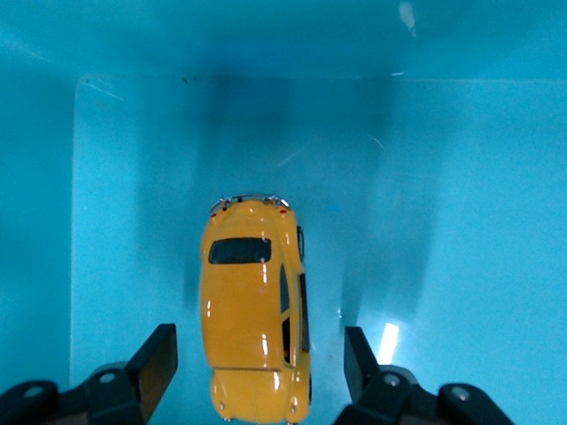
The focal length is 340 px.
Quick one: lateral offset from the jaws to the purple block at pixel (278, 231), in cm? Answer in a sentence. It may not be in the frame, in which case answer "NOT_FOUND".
NOT_FOUND
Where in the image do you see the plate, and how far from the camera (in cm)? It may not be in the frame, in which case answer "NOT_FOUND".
NOT_FOUND
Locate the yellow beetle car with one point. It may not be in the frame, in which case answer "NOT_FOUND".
(253, 305)
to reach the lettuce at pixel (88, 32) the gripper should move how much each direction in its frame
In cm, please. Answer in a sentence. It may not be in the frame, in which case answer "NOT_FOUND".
NOT_FOUND
